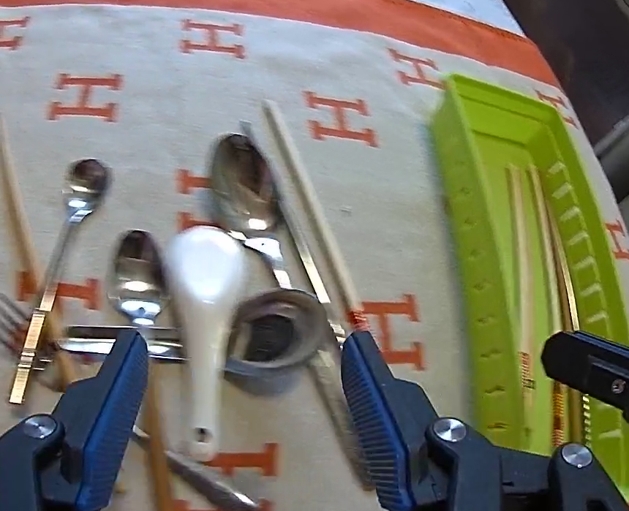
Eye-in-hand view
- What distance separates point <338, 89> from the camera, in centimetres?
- Approximately 32.0 centimetres.
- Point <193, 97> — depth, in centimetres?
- Maybe 28.0 centimetres.
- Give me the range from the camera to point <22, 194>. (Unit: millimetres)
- Depth: 218 millimetres.
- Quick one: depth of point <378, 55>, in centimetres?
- Depth: 35.4 centimetres.
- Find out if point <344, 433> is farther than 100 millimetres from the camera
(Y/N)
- Y
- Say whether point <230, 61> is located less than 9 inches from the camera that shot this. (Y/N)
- N
